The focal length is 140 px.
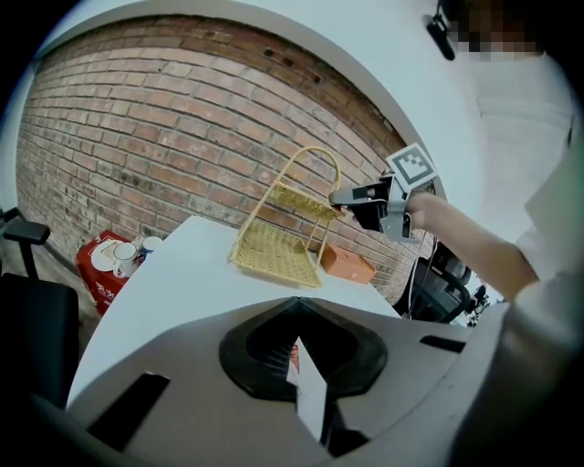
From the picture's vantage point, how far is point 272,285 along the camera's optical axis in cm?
32.3

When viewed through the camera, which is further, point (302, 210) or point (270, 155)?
point (270, 155)

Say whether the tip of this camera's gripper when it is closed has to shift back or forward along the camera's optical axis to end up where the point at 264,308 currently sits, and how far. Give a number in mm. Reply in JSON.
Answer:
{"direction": "back", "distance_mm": 28}

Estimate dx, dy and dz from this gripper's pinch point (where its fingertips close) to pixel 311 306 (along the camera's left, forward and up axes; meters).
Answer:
(-0.004, -0.021, 0.001)

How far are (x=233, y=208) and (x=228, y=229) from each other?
7.6 centimetres

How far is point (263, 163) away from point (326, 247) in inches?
16.12

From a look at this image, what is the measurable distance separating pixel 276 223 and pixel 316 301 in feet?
1.460

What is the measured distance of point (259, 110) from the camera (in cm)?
34.7

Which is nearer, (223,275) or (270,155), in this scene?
(223,275)

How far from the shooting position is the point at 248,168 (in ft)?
1.372

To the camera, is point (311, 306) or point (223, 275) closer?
point (311, 306)

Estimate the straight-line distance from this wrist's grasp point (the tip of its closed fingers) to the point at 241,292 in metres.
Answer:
0.202

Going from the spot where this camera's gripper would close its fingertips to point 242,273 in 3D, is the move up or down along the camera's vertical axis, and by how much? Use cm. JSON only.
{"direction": "down", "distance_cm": 4.5}

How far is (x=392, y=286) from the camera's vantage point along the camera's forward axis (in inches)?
43.09

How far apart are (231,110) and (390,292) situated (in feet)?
5.556

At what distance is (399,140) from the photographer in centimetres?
50.8

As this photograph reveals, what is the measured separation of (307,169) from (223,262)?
1.335 ft

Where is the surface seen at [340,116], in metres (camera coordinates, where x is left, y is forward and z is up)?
(-0.173, 0.412, 0.436)

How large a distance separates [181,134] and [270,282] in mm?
530

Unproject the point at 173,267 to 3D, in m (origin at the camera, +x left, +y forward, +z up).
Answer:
(0.237, 0.214, -0.070)

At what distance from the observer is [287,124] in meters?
0.389

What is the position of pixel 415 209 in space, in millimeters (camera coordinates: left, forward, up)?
(-204, 186, 38)

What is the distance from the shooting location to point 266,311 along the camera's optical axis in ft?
0.255

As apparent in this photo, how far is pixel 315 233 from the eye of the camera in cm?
59.3

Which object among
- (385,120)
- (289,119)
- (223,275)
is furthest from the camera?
(385,120)

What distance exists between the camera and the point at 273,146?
40.9cm

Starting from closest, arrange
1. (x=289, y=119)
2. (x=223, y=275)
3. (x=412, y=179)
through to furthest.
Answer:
(x=412, y=179)
(x=223, y=275)
(x=289, y=119)
